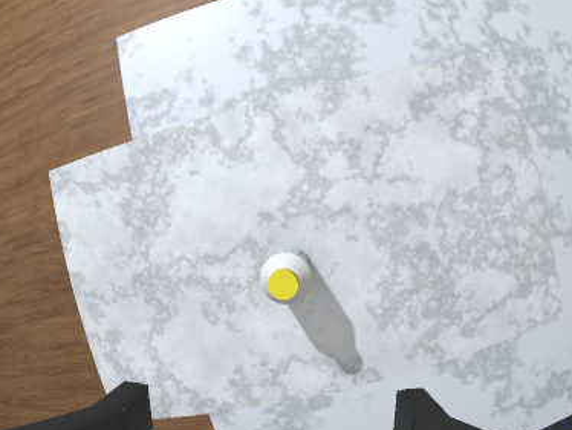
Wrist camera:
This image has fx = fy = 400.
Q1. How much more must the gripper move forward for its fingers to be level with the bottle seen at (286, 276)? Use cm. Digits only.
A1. 26.1

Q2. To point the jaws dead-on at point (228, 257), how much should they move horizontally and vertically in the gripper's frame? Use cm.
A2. left 8.2, up 1.8

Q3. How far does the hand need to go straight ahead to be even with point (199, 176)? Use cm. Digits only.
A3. 38.3

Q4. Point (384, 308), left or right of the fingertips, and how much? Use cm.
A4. right 12.1

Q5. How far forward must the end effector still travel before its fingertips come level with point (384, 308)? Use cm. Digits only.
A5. 37.6

